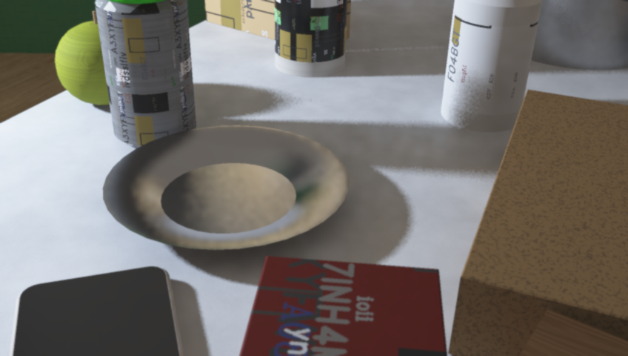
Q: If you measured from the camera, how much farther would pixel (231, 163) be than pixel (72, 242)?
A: Around 8.0 centimetres.
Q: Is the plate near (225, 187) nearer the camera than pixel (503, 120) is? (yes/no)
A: Yes.
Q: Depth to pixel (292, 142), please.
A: Around 48.7 centimetres.
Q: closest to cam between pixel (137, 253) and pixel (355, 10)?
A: Pixel (137, 253).
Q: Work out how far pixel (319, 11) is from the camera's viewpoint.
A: Around 60.6 centimetres.
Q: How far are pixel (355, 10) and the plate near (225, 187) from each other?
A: Around 45.0 centimetres.
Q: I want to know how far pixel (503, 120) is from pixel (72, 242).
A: Around 33.8 centimetres.
